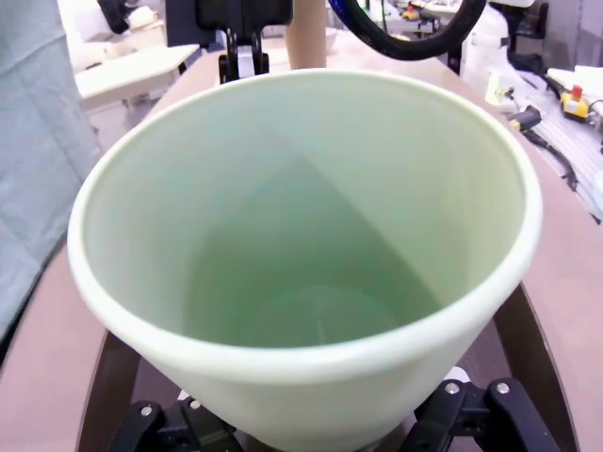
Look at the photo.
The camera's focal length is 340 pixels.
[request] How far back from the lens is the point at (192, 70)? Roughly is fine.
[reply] Roughly 76 cm
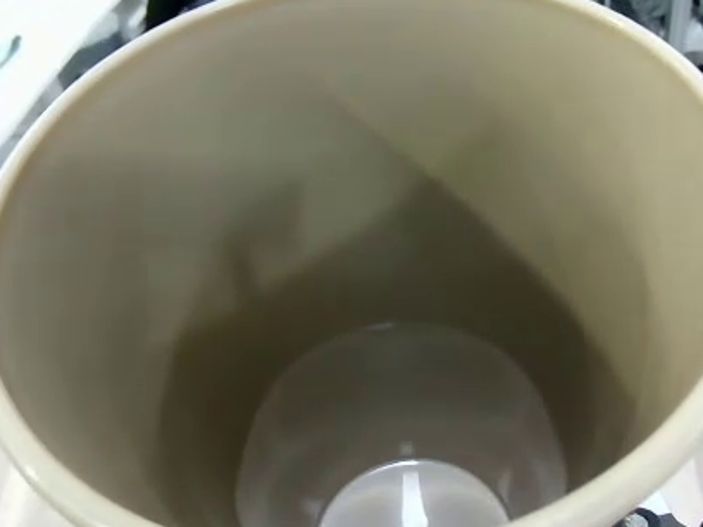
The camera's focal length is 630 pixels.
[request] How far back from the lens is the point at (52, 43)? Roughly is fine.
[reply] Roughly 78 cm
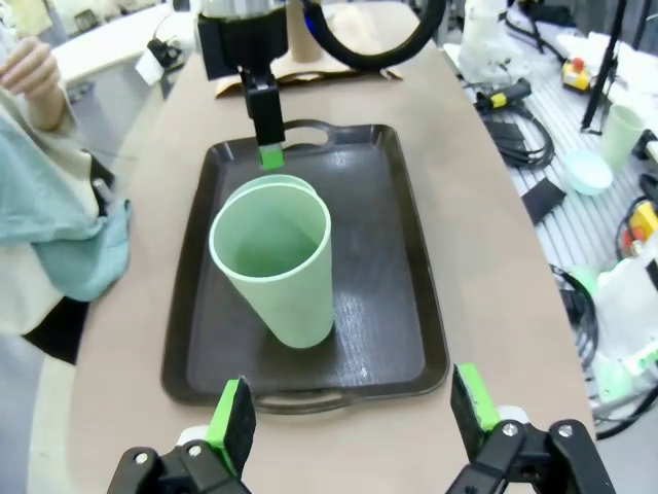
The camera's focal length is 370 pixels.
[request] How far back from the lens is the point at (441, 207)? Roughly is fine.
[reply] Roughly 47 cm
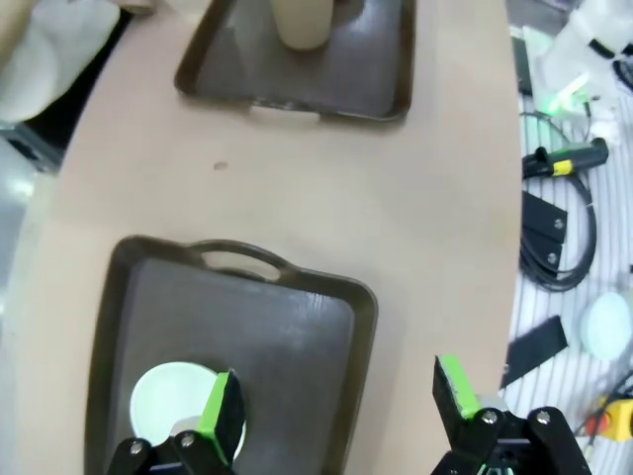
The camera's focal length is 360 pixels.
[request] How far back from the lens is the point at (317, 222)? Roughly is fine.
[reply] Roughly 38 cm
